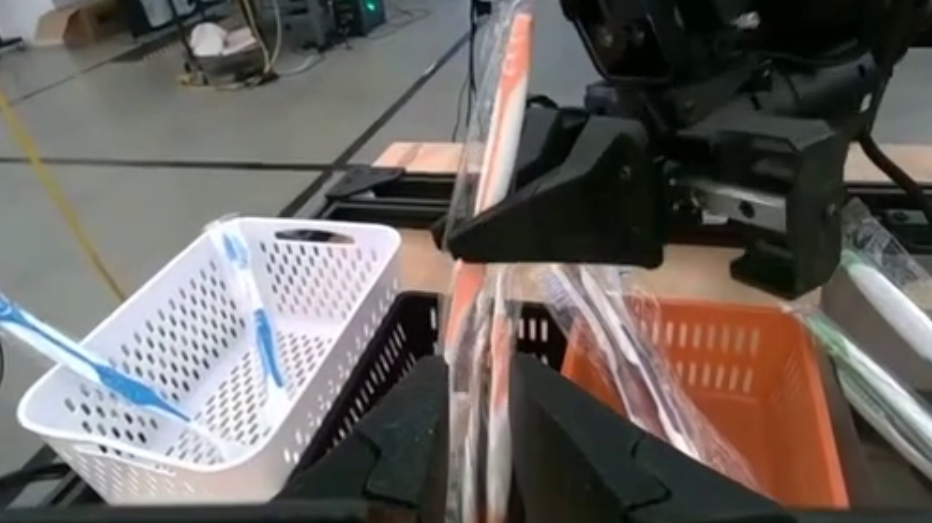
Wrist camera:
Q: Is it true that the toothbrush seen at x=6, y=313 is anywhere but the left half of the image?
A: No
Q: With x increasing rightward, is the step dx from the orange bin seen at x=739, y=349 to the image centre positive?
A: No
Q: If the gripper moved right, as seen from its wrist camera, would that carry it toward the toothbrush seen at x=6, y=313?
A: No
